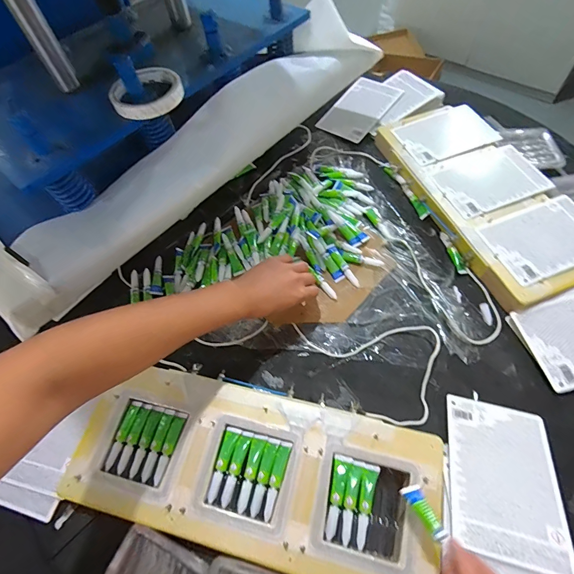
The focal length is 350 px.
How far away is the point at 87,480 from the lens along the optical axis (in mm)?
414

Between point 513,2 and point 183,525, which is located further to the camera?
point 513,2

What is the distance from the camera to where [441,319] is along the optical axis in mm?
516

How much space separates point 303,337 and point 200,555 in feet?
0.927

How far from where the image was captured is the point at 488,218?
1.821 feet

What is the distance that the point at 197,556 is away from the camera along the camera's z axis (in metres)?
0.379

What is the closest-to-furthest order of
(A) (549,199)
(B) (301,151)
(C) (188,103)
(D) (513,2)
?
1. (C) (188,103)
2. (A) (549,199)
3. (B) (301,151)
4. (D) (513,2)

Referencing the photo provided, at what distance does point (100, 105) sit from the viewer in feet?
1.570

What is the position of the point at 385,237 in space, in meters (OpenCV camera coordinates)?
(0.168, -0.085, 0.594)

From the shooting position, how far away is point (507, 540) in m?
0.355

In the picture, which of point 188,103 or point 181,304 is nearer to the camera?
point 181,304

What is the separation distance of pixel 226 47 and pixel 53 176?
29.2 cm

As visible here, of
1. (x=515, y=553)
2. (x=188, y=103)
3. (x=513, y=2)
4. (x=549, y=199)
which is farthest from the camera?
(x=513, y=2)

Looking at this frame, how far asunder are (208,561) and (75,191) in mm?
467

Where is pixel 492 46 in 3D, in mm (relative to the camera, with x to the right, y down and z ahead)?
(1181, -1384, 2010)

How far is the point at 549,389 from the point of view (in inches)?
18.05

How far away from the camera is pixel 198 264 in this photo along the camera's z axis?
58.6cm

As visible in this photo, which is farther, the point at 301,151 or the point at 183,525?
the point at 301,151

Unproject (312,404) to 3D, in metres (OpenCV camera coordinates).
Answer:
(0.032, 0.148, 0.439)

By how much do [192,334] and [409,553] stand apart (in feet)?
1.048

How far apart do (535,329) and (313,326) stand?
12.17 inches

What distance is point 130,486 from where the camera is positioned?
41.0cm

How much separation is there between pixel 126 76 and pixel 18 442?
0.421m
